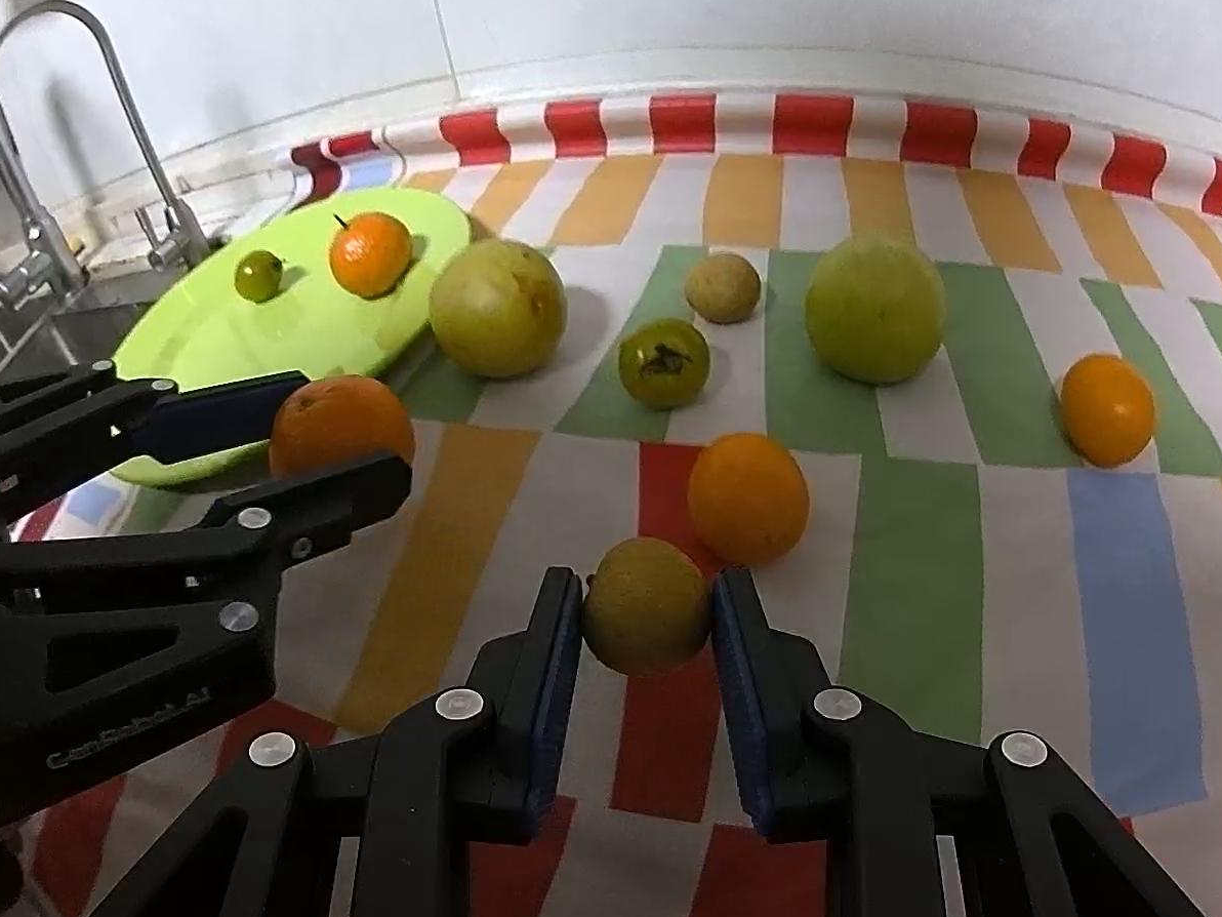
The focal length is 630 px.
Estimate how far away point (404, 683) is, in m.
0.150
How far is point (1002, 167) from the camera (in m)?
0.313
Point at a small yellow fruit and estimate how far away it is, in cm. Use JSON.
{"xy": [645, 623], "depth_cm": 11.1}
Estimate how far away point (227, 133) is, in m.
0.417
